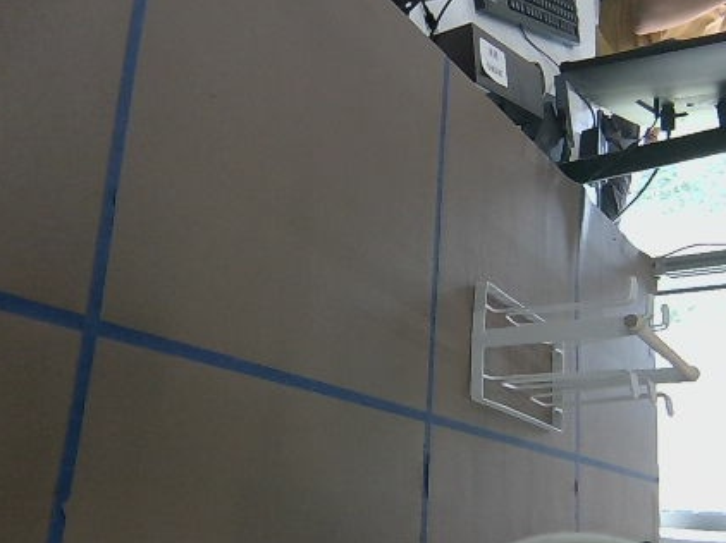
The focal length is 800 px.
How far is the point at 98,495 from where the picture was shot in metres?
0.452

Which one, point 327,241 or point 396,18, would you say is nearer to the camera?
point 327,241

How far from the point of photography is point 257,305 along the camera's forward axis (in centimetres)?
58.6

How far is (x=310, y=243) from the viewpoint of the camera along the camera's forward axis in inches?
25.56

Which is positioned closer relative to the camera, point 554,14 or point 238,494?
point 238,494

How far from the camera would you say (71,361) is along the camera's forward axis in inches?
17.67

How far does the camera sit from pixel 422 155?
821mm

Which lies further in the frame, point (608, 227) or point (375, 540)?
point (608, 227)

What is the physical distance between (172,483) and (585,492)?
75.5 cm

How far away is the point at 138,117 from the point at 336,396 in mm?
274

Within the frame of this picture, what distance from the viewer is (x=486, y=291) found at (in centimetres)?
90.7

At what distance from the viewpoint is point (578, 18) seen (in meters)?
1.666

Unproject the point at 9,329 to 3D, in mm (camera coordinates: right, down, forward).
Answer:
(-188, 31, 420)

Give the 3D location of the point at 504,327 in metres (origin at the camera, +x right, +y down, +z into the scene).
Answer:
(0.165, 0.065, 0.936)

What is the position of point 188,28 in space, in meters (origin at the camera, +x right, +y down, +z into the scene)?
(-0.122, -0.169, 0.562)

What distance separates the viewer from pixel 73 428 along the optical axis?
0.444 metres

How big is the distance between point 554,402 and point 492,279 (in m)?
0.210

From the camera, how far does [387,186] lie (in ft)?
2.492

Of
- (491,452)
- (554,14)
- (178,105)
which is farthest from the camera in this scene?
(554,14)

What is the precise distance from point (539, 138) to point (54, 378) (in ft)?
3.287

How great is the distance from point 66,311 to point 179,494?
0.140 meters

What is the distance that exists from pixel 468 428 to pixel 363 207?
275mm

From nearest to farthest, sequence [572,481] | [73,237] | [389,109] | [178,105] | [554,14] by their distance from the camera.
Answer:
[73,237]
[178,105]
[389,109]
[572,481]
[554,14]
